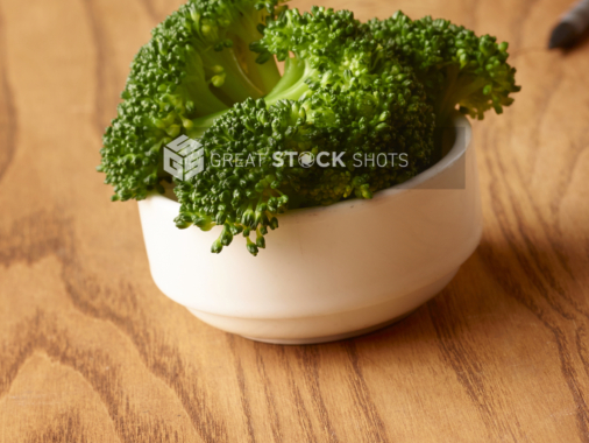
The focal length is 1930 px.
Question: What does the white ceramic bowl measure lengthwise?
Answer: about 0.094 m

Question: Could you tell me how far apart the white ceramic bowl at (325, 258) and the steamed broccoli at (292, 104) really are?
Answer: about 0.045 m

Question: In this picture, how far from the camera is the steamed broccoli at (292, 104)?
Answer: about 0.558 m

